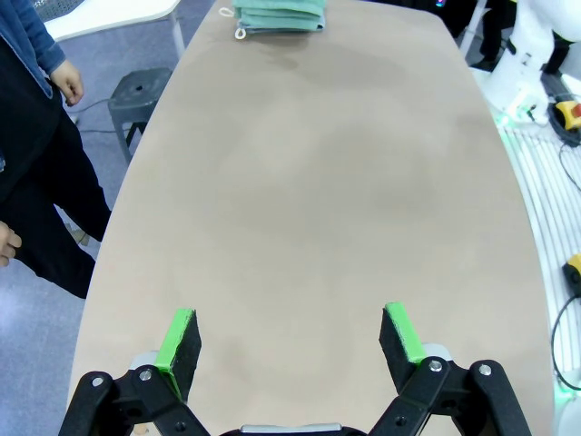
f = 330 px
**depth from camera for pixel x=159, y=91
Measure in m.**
1.218

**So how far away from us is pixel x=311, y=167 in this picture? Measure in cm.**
43.9

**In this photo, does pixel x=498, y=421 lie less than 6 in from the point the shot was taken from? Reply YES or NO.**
YES

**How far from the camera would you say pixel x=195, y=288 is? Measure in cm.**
35.8

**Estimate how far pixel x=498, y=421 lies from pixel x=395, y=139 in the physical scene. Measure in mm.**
454

